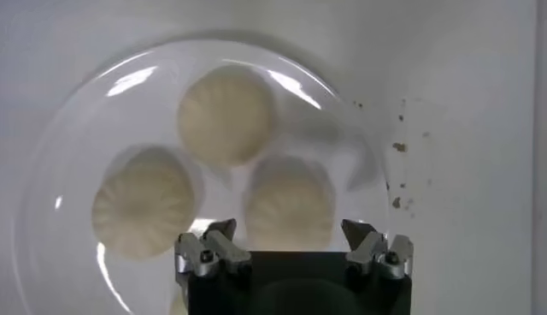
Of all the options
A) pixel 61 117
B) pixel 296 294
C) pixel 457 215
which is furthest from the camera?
pixel 457 215

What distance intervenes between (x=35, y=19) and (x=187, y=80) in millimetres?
144

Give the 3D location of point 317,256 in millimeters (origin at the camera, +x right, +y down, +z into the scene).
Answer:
(23, 55, 159)

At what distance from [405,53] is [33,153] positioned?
13.88 inches

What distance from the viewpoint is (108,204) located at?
23.6 cm

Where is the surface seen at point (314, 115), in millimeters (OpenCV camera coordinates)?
(34, -39, 254)

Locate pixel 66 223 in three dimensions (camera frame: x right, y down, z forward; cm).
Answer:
(-17.8, 5.5, 23.5)

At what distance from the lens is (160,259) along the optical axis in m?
0.247

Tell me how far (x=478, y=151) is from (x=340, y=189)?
0.486 feet

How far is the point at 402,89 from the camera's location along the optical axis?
27.2cm

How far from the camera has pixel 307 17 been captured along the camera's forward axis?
0.864 feet

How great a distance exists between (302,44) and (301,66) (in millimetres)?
26

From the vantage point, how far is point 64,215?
23.4 centimetres

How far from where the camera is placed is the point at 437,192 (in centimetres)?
27.5

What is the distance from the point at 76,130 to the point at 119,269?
124 millimetres

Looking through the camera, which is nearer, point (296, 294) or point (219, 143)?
point (296, 294)

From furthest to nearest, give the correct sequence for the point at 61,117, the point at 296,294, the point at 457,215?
the point at 457,215, the point at 61,117, the point at 296,294

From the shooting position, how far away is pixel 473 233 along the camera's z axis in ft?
0.915

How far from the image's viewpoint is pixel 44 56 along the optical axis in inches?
9.57

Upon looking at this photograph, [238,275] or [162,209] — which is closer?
[238,275]

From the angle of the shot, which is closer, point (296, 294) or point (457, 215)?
point (296, 294)

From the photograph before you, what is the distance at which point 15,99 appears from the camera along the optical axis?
0.790 ft

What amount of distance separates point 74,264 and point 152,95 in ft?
0.525
